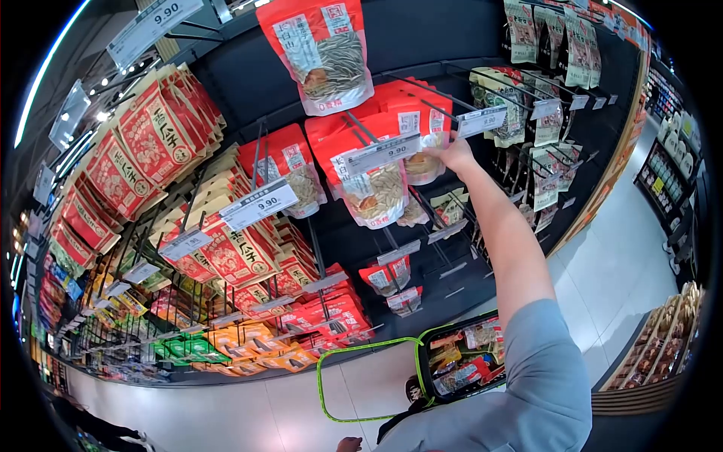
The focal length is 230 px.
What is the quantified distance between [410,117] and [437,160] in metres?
0.142

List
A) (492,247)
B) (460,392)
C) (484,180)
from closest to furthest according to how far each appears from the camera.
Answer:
(492,247), (484,180), (460,392)

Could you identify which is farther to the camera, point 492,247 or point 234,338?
point 234,338

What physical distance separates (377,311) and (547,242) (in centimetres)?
104.0

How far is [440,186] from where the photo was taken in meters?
0.944

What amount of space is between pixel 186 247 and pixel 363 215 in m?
0.368

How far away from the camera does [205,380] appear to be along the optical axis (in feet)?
3.682

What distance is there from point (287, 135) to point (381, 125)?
0.227 meters

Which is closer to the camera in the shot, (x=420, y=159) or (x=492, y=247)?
(x=492, y=247)

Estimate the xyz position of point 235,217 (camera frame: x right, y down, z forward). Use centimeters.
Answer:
(-15.7, -1.6, 26.9)

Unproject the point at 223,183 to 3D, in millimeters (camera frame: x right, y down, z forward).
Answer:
(-262, -90, 393)

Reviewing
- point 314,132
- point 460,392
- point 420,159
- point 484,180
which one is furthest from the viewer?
point 460,392

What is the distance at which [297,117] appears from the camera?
579 millimetres

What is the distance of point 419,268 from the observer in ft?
4.384

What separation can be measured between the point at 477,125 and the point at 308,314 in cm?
80.0

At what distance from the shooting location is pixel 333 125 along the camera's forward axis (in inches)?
18.61

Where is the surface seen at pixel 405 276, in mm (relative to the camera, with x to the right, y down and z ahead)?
(203, 196, 960)

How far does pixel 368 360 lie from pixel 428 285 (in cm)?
57.0

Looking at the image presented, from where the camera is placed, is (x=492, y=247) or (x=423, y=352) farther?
(x=423, y=352)

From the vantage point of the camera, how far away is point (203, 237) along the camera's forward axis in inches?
11.31

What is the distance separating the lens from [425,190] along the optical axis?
0.958m

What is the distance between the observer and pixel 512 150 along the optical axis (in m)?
0.757

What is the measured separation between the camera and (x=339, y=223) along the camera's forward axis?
1076 millimetres
